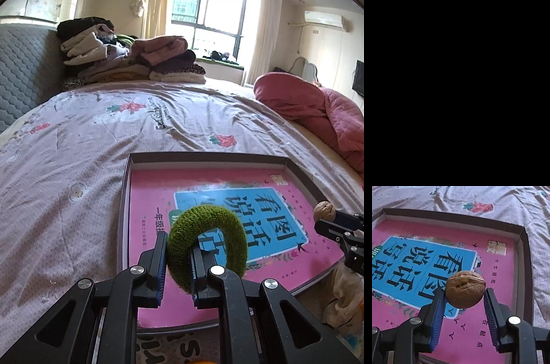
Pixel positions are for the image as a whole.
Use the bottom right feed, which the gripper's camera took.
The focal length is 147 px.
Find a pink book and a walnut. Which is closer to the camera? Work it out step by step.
Pink book: at (443, 260), depth ≈ 21.1 cm
Walnut: at (465, 288), depth ≈ 10.8 cm
Depths: 10.8 < 21.1
Closer to the camera: walnut
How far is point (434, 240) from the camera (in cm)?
24.5
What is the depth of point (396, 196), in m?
0.385
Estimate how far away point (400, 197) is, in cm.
38.1
